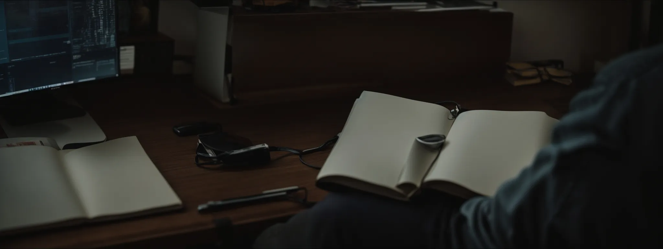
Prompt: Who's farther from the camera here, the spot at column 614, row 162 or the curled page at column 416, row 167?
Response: The curled page at column 416, row 167.

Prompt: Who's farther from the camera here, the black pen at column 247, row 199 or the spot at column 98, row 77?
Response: The spot at column 98, row 77.

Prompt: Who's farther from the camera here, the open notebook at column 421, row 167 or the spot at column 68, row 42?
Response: The spot at column 68, row 42.

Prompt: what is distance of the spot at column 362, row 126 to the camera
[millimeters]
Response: 1230 millimeters.

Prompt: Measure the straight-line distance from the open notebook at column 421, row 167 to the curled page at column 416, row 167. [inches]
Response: 0.4 inches.

